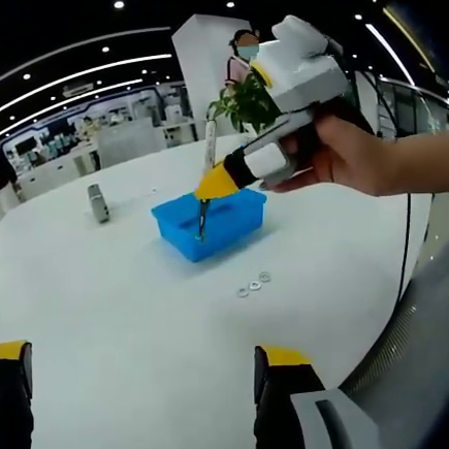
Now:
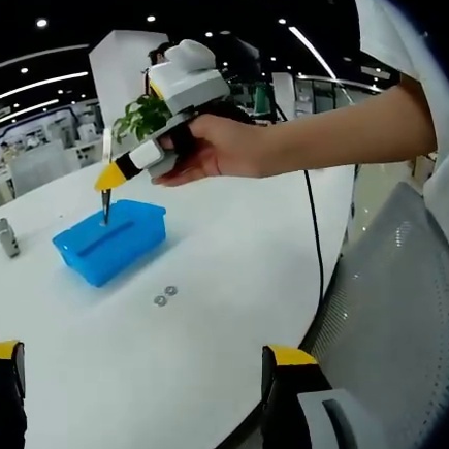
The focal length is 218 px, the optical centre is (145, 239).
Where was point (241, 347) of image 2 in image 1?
[319, 343]
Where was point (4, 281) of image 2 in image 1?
[91, 245]
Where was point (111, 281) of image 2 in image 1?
[208, 258]
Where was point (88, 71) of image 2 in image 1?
[172, 53]
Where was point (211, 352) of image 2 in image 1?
[293, 343]
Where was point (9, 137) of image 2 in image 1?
[92, 112]
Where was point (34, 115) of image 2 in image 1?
[117, 92]
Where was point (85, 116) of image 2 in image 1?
[170, 97]
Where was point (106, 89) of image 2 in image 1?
[191, 72]
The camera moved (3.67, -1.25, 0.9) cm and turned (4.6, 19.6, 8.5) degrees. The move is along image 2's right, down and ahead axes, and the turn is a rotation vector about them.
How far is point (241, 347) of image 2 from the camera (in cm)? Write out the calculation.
Match in image 1: (319, 343)
Lens distortion: too large to triangulate
Depth ≈ 18.7 cm
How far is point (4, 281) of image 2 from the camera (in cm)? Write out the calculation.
Match in image 1: (91, 245)
Lens distortion: too large to triangulate
Depth ≈ 36.7 cm
